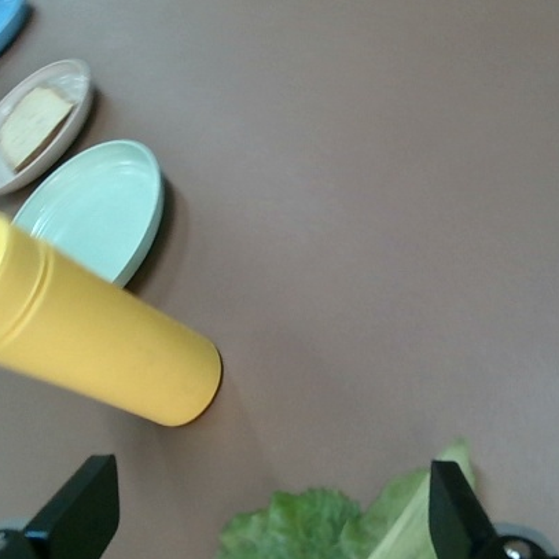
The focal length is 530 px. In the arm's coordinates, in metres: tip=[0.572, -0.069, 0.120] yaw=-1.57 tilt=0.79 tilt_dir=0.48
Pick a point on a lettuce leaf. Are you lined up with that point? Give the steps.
Lettuce leaf: pixel (312, 550)
Where the gripper would land if lowered vertically: (391, 517)
Gap right in the image ≈ -0.043 m
Gap up in the image ≈ -0.011 m
Image right, in the arm's axes = (cos(yaw), sin(yaw)) = (cos(-1.57), sin(-1.57)) = (0.001, -1.000)
Image up, in the arm's axes = (-sin(yaw), cos(yaw)) = (1.000, 0.001)
Move = gap right × image right + gap up × image up = -0.043 × (0.001, -1.000) + (-0.011) × (1.000, 0.001) = (-0.011, 0.043) m
Target = tip + move = (0.572, -0.069) + (-0.011, 0.043) = (0.561, -0.026) m
Distance to move = √((-0.011)² + 0.043²) = 0.044 m
Lined up (within 0.02 m)? 0.044 ≥ 0.02, so no
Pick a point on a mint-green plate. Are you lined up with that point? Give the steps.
Mint-green plate: pixel (98, 208)
Where the gripper would land if lowered vertically: (391, 517)
Gap right in the image ≈ -0.260 m
Gap up in the image ≈ 0.289 m
Image right, in the arm's axes = (cos(yaw), sin(yaw)) = (cos(-1.57), sin(-1.57)) = (0.001, -1.000)
Image up, in the arm's axes = (-sin(yaw), cos(yaw)) = (1.000, 0.001)
Move = gap right × image right + gap up × image up = -0.260 × (0.001, -1.000) + 0.289 × (1.000, 0.001) = (0.289, 0.260) m
Target = tip + move = (0.572, -0.069) + (0.289, 0.260) = (0.861, 0.191) m
Distance to move = √(0.289² + 0.260²) = 0.389 m
Lined up (within 0.02 m)? 0.389 ≥ 0.02, so no
